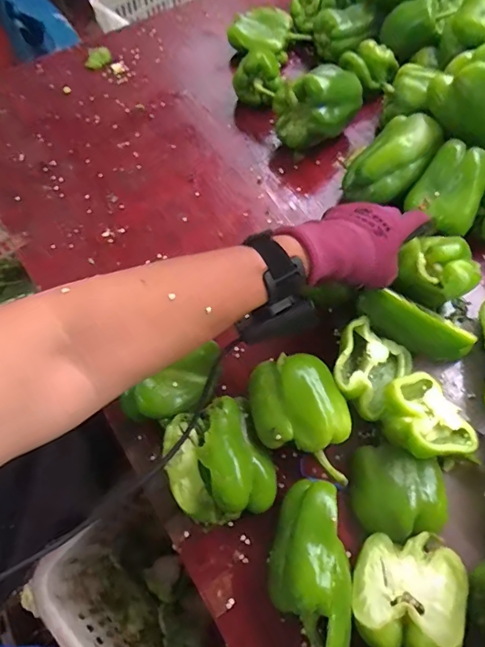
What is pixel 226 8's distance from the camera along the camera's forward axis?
81.4cm

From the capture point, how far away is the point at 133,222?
59.9cm

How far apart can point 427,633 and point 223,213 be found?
49.2cm

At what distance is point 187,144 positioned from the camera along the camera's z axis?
2.232 ft

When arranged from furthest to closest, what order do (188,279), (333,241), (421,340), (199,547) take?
1. (421,340)
2. (199,547)
3. (333,241)
4. (188,279)

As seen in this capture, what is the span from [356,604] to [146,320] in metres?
0.290

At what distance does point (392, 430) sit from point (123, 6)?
3.922 ft

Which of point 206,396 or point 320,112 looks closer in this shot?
point 206,396

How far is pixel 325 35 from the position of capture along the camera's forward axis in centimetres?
70.7

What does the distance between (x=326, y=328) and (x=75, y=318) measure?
1.085 feet

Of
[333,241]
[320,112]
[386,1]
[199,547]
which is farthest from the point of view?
[386,1]

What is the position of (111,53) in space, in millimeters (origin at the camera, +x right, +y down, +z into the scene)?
(-226, -465, 776)

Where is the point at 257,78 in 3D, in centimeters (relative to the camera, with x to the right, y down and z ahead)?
(2.3, -36.3, 66.8)

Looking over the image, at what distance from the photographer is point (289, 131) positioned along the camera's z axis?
24.84 inches

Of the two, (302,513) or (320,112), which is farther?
(320,112)

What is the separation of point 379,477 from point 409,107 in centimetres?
47.5

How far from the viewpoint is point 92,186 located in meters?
0.638

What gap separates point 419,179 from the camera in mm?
554

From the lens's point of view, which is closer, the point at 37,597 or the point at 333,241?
the point at 333,241

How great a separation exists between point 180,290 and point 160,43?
0.652 metres

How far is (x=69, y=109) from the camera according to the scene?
0.717 m

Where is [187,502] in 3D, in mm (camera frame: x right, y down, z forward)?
(-48, 156, 394)

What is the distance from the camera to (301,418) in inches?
15.58
